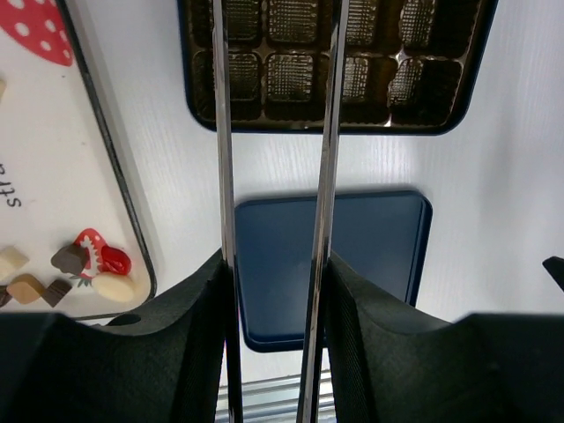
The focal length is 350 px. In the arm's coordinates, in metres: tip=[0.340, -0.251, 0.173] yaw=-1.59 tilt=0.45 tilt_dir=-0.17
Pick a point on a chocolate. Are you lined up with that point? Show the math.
Chocolate: at (56, 293)
Where the gripper would land: (263, 157)
Error right in the picture: about -0.196 m
Error up in the picture: about -0.124 m
Picture right, in the arm's axes = (cos(yaw), sin(yaw)) = (cos(-1.59), sin(-1.59)) = (-0.019, -1.000)
Picture up, in the arm's axes = (-sin(yaw), cos(yaw)) = (1.000, -0.019)
Move = error right * picture right + error up * picture up = -0.196 * (-0.019, -1.000) + (-0.124) * (1.000, -0.019) = (-0.120, 0.198) m
Target = tip + move = (0.340, -0.251) + (-0.120, 0.198) = (0.220, -0.053) m
Distance to move = sqrt((-0.120)^2 + 0.198^2) = 0.232 m
Lined up (within 0.02 m)? 0.232 >= 0.02, so no
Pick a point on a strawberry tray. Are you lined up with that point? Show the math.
Strawberry tray: at (62, 176)
Where the gripper would land: (263, 157)
Error right in the picture: about -0.167 m
Error up in the picture: about -0.013 m
Picture right, in the arm's axes = (cos(yaw), sin(yaw)) = (cos(-1.59), sin(-1.59)) = (-0.019, -1.000)
Picture up, in the arm's axes = (-sin(yaw), cos(yaw)) = (1.000, -0.019)
Move = error right * picture right + error up * picture up = -0.167 * (-0.019, -1.000) + (-0.013) * (1.000, -0.019) = (-0.010, 0.167) m
Target = tip + move = (0.340, -0.251) + (-0.010, 0.167) = (0.330, -0.084) m
Distance to move = sqrt((-0.010)^2 + 0.167^2) = 0.167 m
Lined up (within 0.02 m)? 0.167 >= 0.02, so no
